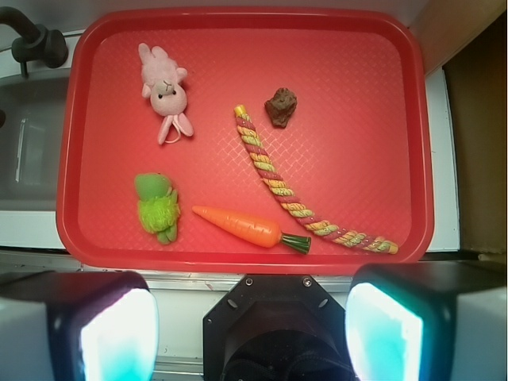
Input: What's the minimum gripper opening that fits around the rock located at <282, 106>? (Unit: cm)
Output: 3.2 cm.
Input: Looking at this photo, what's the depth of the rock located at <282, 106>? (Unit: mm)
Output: 288 mm.
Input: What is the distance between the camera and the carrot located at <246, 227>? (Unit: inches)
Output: 11.2 in.
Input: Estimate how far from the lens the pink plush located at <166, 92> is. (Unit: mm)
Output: 286 mm.
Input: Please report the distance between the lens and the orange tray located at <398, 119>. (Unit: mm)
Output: 301 mm.
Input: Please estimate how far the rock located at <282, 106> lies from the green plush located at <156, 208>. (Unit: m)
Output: 0.177 m.
